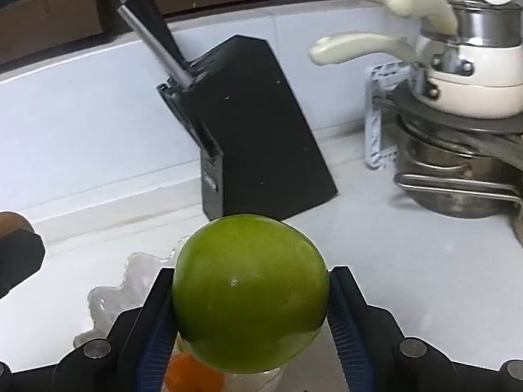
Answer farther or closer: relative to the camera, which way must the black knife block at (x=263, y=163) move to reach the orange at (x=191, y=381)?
closer
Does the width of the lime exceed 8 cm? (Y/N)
N
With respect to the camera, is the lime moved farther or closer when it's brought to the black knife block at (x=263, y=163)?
farther
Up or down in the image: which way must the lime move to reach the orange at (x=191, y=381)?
down
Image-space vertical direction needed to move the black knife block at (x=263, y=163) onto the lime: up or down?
down
